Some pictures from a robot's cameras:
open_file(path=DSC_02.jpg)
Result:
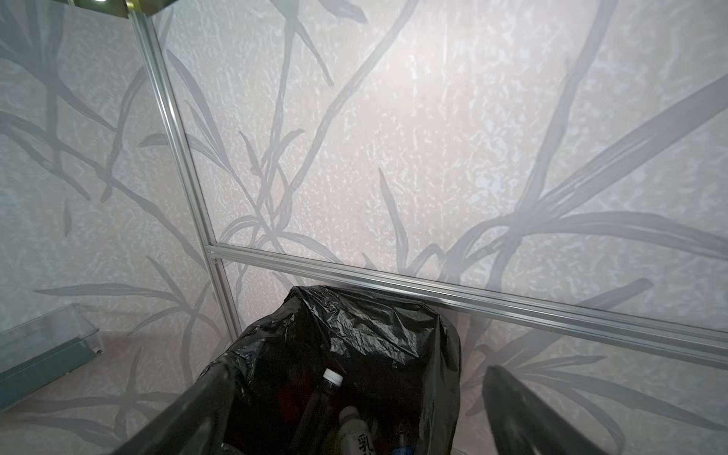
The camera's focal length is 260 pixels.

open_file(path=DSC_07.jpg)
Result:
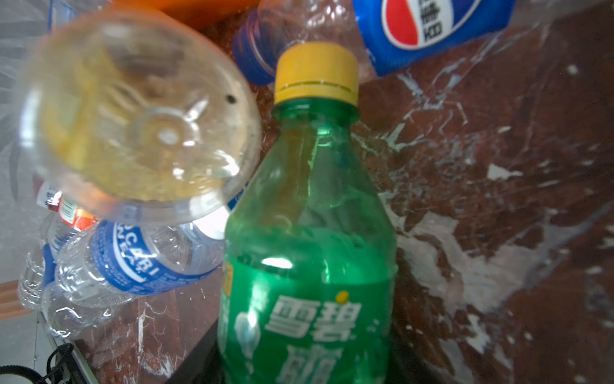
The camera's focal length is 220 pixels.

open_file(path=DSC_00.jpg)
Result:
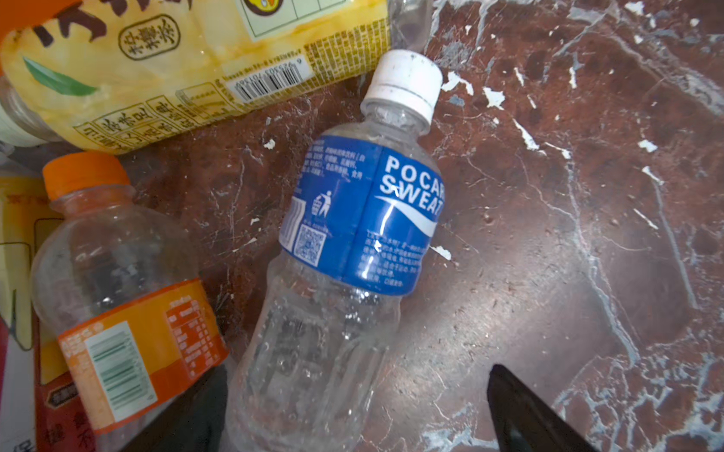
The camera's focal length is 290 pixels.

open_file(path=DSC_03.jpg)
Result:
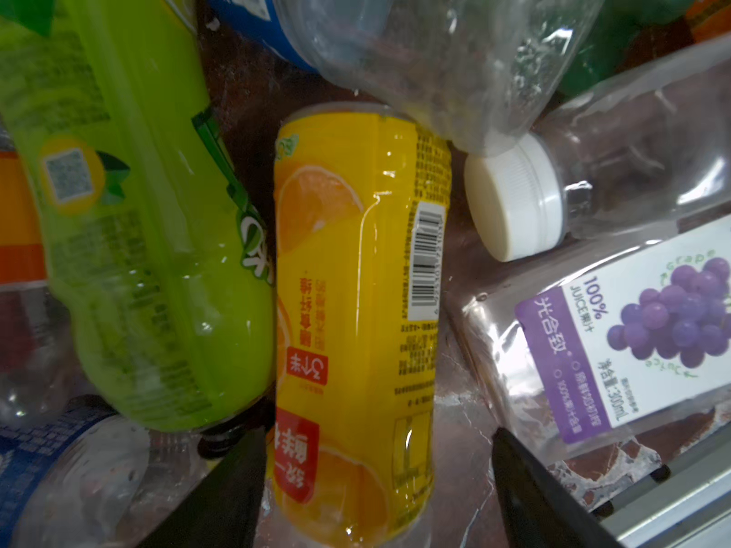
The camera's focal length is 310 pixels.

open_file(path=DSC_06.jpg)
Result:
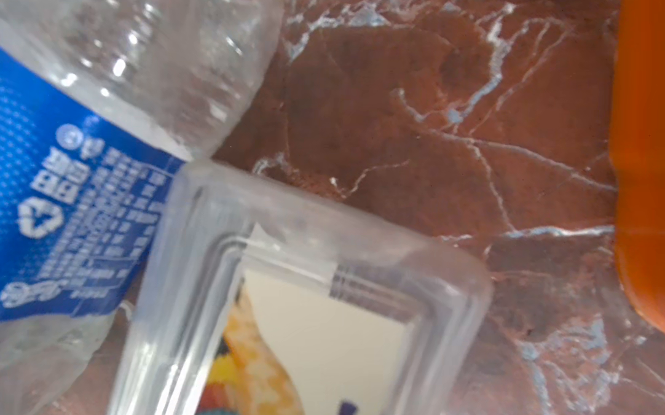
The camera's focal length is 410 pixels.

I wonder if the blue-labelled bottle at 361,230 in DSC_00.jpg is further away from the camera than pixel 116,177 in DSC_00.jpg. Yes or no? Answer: no
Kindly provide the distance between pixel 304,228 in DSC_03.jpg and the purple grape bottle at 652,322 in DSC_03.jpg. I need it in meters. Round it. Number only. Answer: 0.12
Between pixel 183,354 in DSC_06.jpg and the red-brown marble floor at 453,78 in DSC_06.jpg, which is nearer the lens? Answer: pixel 183,354 in DSC_06.jpg
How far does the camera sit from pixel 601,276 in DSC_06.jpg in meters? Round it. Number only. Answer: 0.13
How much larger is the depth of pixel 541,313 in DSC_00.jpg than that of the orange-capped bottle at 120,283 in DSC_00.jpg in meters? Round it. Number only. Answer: 0.04
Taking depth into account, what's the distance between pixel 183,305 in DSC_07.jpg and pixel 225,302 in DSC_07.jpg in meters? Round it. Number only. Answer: 0.16
